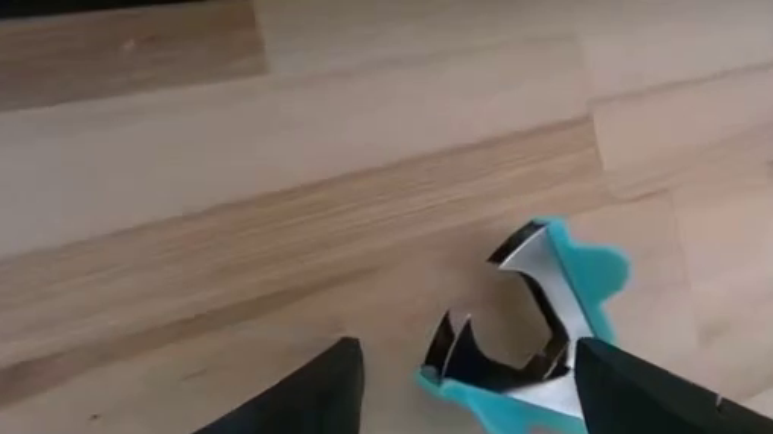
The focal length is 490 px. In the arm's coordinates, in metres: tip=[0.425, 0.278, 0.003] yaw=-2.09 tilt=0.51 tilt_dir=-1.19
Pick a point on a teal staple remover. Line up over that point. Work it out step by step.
Teal staple remover: pixel (518, 399)
Going straight down, the gripper lands at: (474, 363)
Error right in the image ≈ 0.009 m
Error up in the image ≈ -0.008 m
Image right, in the arm's axes = (cos(yaw), sin(yaw)) = (cos(-2.09), sin(-2.09)) = (-0.496, -0.868)
Image up, in the arm's axes = (-sin(yaw), cos(yaw)) = (0.868, -0.496)
Move = error right × image right + error up × image up = 0.009 × (-0.496, -0.868) + (-0.008) × (0.868, -0.496) = (-0.011, -0.004) m
Goal = tip + move = (0.425, 0.278) + (-0.011, -0.004) = (0.414, 0.274) m
Length of the move = √((-0.011)² + (-0.004)²) = 0.012 m
Lined up before the move (within 0.02 m)? 0.012 < 0.02, so yes
